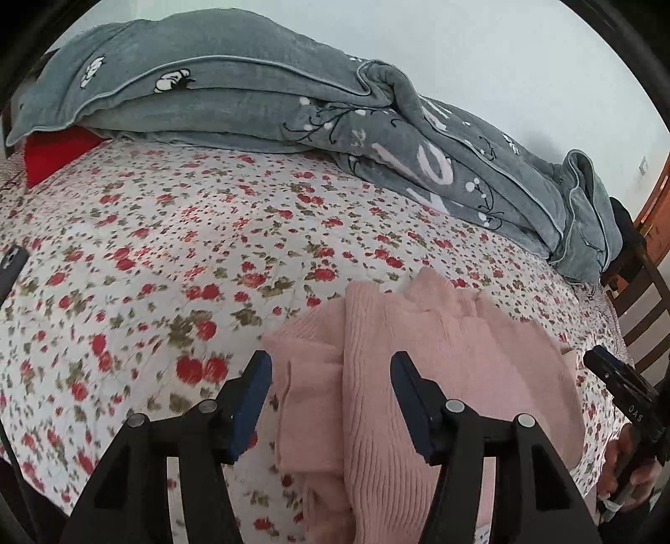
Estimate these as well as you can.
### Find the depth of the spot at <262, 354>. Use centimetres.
approximately 11 centimetres

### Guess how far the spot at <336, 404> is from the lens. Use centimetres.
approximately 15 centimetres

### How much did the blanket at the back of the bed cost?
Can't tell from the photo.

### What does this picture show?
Two black grippers reach over a bed with a red-flowered sheet, where a pink ribbed garment lies in front of a bunched-up grey-green blanket, and a person's hand holds a black device at the right.

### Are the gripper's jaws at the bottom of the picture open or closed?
The jaws are open.

